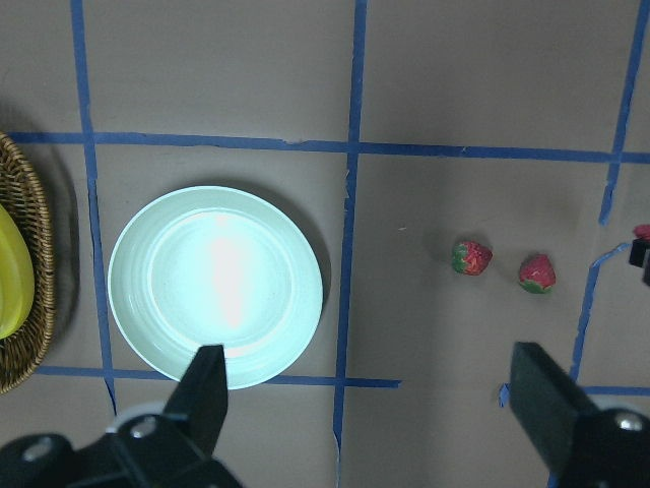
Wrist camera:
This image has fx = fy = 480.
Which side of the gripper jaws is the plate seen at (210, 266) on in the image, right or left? left
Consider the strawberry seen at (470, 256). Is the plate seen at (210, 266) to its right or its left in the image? left
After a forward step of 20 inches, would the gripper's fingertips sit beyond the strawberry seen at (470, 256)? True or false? true
